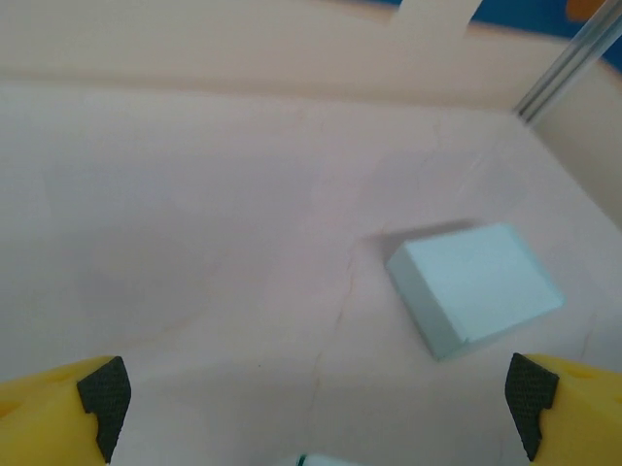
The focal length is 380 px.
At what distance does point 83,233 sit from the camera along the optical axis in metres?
0.304

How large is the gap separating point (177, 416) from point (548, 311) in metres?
0.339

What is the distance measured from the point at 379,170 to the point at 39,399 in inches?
17.36

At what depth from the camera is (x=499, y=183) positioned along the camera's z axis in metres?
0.548

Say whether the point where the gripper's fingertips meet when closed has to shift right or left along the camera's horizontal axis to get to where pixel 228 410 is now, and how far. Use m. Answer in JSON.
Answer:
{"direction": "left", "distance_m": 0.059}

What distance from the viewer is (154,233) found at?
12.78 inches

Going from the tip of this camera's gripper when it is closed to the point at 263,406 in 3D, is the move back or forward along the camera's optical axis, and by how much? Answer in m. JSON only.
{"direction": "forward", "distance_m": 0.178}

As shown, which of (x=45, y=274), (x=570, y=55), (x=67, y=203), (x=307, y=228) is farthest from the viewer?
(x=570, y=55)

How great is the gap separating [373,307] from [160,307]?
0.600 ft

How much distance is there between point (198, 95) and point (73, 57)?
5.02 inches

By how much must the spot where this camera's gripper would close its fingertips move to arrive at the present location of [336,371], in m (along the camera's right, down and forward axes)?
(0.018, 0.076, 0.210)

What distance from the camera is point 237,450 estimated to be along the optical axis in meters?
0.250

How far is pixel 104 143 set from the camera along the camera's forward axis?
364 millimetres

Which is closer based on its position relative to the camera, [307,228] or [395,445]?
[395,445]

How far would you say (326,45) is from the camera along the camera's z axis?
47.6 cm

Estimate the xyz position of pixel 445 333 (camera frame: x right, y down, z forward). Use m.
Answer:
(0.114, 0.086, 0.323)

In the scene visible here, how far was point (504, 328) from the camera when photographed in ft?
1.086

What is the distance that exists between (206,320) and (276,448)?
104mm

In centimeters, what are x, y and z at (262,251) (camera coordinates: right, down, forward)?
(-4.4, 1.8, 34.8)

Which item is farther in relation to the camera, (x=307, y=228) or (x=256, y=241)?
(x=307, y=228)

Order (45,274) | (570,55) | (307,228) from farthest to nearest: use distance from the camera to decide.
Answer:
(570,55) → (307,228) → (45,274)

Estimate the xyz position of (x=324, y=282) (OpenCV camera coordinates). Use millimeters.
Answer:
(11, 46, 350)

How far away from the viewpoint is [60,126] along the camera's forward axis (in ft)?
1.177

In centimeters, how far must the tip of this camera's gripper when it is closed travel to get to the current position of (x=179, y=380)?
20.5

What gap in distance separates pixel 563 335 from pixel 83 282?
1.522 ft

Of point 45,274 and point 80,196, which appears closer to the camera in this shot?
point 45,274

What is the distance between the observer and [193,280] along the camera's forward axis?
0.311 meters
